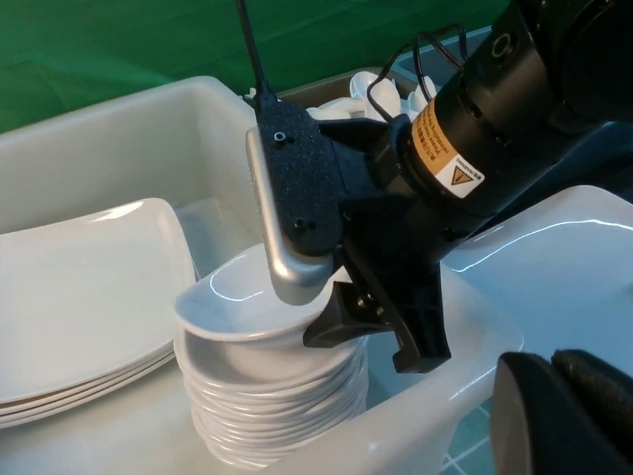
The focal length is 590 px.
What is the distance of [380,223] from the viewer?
0.274 meters

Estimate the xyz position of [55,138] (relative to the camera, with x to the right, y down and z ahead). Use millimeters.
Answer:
(-277, -105, 633)

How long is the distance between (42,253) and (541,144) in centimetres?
54.5

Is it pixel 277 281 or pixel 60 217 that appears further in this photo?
pixel 60 217

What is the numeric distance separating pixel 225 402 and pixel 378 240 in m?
0.173

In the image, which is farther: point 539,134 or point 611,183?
point 611,183

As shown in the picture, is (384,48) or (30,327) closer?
(30,327)

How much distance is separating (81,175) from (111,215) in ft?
0.201

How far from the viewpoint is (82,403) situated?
0.473 meters

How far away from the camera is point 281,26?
740 millimetres

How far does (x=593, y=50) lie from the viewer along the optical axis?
20.3 centimetres

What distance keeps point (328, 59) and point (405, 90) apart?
0.369 feet

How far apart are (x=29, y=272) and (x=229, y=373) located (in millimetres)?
335

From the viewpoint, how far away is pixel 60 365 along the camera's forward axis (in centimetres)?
50.9

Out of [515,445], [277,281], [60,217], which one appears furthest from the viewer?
[60,217]

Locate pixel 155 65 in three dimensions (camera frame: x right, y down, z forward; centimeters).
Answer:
(-18.5, -19.8, 68.8)

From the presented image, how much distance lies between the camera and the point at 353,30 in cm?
79.3

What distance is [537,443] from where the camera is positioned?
0.087 m

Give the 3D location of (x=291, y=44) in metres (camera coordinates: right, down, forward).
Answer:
(-0.031, -0.244, 0.758)

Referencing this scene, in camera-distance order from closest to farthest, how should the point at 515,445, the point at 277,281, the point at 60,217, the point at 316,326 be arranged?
the point at 515,445 < the point at 277,281 < the point at 316,326 < the point at 60,217

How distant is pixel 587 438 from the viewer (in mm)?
87

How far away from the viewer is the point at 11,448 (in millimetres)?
483

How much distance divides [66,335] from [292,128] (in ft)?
1.244
